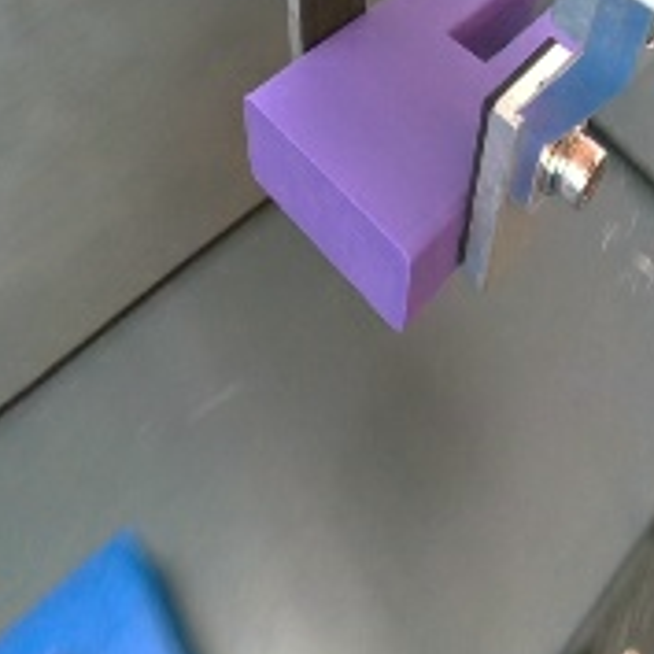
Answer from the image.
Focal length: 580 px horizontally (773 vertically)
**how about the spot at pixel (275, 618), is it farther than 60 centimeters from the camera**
No.

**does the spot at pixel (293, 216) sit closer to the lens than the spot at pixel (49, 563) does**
Yes.

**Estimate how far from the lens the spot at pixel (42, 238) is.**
Approximately 31.8 centimeters.

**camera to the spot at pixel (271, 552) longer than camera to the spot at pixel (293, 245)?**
No.

